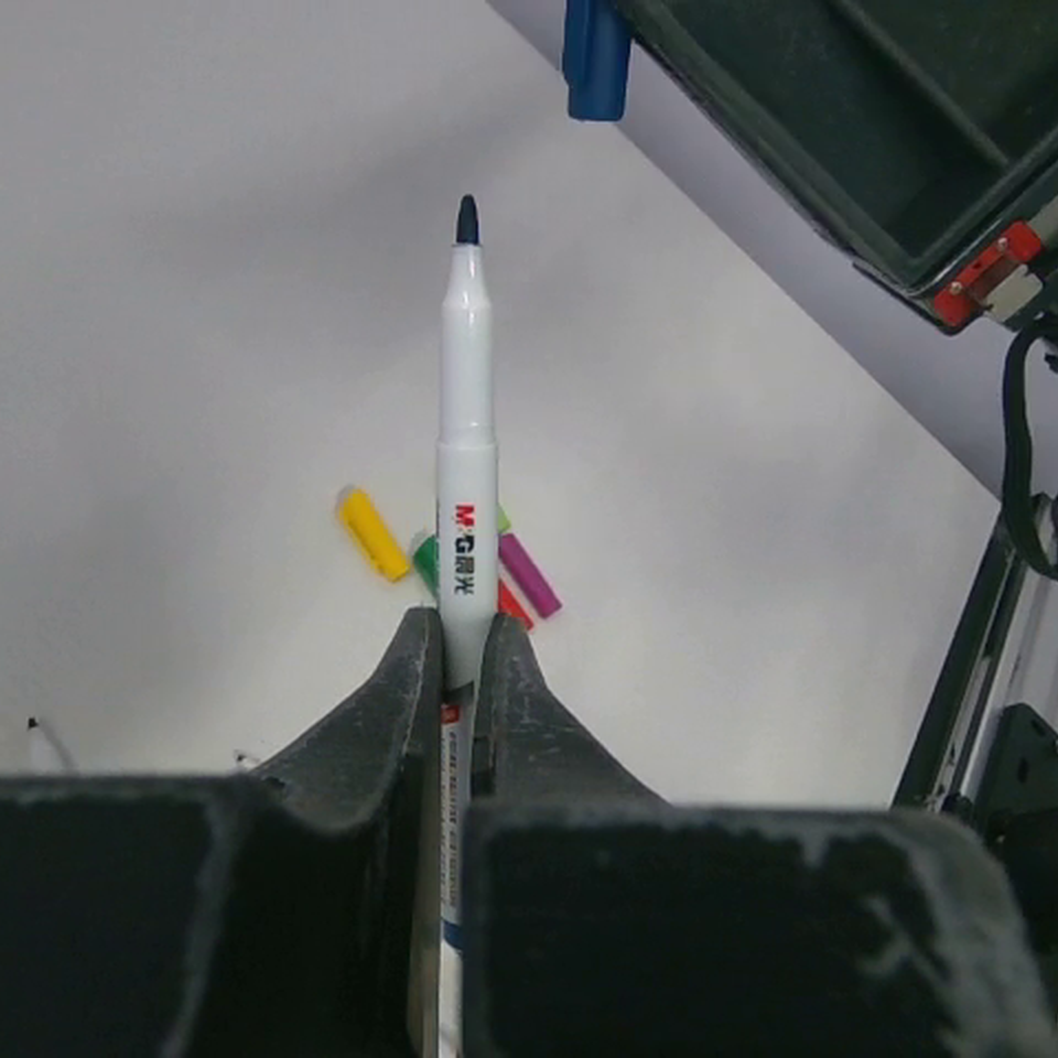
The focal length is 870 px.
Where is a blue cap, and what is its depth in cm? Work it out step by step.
Position in the image: (596, 31)
Opposite edges: (563, 60), (627, 60)
Span in the image = 627 - 563 = 64 px
Actual span ≈ 1.1 cm
Distance from the camera = focal length × actual span / span in the image = 870 × 1.1 / 64 = 15.0 cm
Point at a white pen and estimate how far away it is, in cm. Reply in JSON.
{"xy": [463, 406], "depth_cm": 12.9}
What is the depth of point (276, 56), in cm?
47.0
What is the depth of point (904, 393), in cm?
62.7
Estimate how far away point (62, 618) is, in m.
0.303
